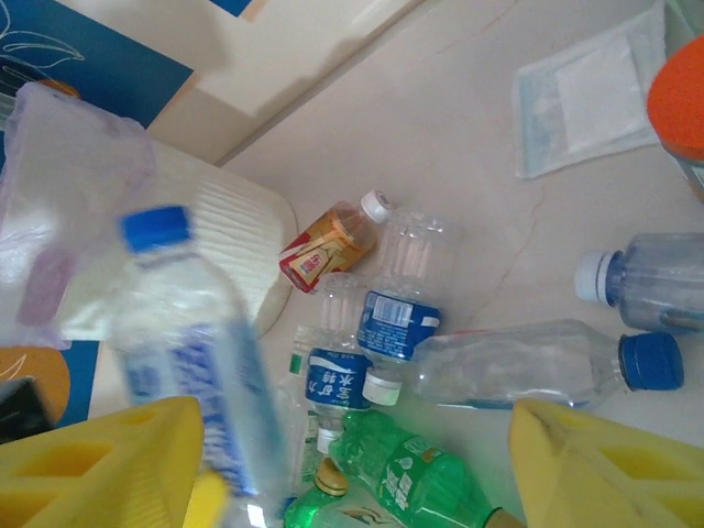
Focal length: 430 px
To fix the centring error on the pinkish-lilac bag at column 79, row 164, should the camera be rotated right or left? left
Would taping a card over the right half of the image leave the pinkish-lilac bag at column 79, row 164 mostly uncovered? yes
